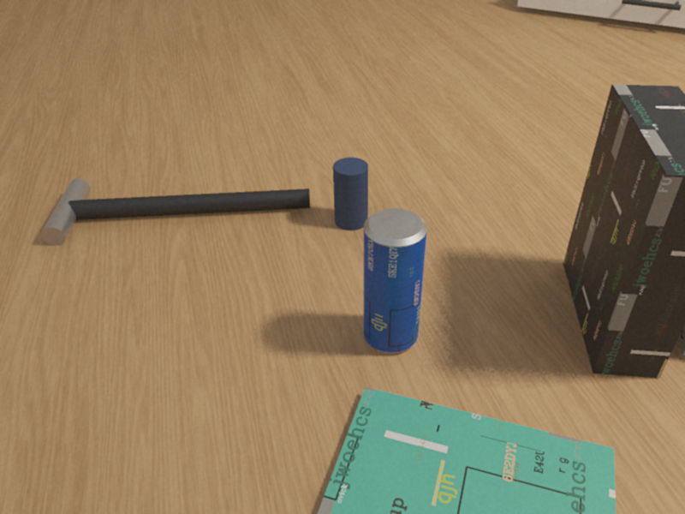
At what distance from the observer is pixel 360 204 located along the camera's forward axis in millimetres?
697

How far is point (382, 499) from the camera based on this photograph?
43.5 cm

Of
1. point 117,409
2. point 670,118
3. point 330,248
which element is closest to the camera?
point 670,118

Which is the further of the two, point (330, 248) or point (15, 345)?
point (330, 248)

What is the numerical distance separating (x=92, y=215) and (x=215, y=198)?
15.2 centimetres

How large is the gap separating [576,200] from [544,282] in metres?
0.178

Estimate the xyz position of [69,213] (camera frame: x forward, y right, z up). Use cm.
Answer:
(72.0, -33.1, 5.3)

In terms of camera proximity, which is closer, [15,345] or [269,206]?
[15,345]

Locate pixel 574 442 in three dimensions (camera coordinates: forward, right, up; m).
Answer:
(0.469, 0.183, -0.147)

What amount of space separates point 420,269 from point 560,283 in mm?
209

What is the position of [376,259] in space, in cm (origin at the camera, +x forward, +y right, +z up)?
(49.3, 2.8, -0.2)

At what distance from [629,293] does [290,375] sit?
296mm

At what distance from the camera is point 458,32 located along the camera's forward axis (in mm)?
1279

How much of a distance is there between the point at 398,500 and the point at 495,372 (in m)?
0.162

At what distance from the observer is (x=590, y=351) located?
0.546 meters

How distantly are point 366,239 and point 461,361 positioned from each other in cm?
15.5

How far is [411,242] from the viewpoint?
0.479 m

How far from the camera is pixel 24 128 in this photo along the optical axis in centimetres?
95.3

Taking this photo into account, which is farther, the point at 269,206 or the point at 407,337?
the point at 269,206

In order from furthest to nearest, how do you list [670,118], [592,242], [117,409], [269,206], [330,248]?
[269,206] → [330,248] → [592,242] → [117,409] → [670,118]

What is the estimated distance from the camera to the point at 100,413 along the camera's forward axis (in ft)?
1.683

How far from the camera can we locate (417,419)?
0.490 meters

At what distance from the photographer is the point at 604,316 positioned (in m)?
0.515
